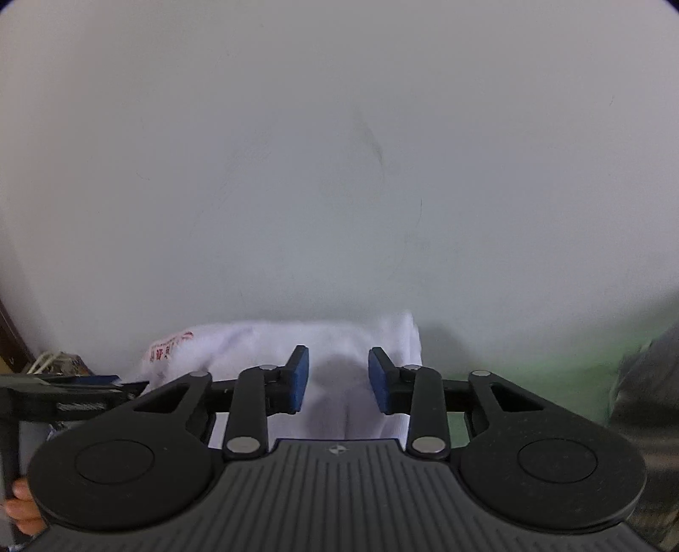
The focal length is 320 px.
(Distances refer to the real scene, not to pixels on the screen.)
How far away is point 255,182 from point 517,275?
21.3 cm

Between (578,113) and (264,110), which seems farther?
(264,110)

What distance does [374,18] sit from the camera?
0.151 meters

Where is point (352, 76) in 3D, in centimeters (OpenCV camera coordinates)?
(0.8, -13.1, 17.6)

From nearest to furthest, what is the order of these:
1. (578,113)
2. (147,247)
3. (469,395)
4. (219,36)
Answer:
(469,395), (578,113), (219,36), (147,247)

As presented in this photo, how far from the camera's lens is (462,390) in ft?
0.286

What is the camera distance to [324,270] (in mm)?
255

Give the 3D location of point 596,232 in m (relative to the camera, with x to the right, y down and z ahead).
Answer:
(0.186, -0.033, 0.172)

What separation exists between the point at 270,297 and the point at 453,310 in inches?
6.38

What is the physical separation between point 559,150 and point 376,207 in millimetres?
136

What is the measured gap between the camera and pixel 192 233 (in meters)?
0.279

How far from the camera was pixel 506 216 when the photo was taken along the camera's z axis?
192 mm

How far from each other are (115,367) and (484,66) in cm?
75.9

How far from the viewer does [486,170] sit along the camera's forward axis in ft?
0.596

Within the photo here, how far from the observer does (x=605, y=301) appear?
19.1cm

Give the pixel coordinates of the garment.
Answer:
(339, 345)

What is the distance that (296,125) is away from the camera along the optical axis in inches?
8.00

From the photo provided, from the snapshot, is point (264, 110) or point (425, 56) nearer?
point (425, 56)
